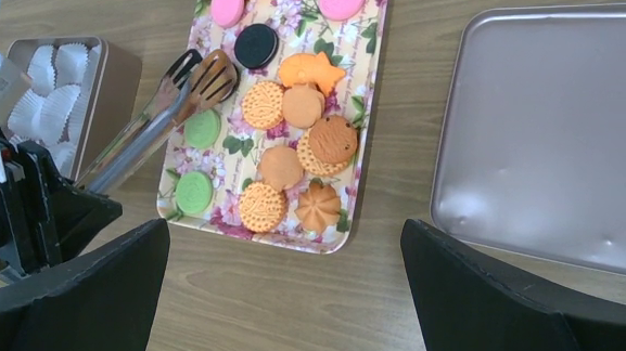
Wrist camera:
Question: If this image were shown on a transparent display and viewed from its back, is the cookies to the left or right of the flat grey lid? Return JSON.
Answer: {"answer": "right"}

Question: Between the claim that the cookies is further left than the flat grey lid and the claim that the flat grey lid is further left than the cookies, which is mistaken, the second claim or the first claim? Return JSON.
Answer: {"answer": "the second claim"}

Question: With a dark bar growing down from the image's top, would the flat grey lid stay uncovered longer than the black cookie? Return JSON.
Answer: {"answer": "yes"}

